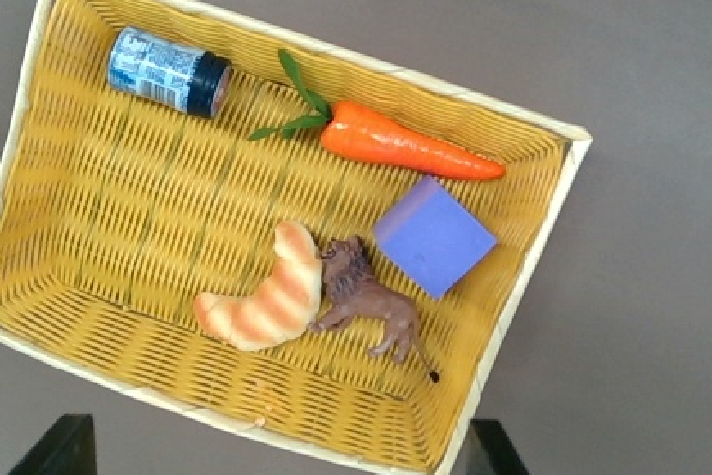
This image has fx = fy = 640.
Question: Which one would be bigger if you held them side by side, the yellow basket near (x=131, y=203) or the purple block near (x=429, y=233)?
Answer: the yellow basket

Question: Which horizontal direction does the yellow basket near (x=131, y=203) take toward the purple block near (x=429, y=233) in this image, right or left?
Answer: right

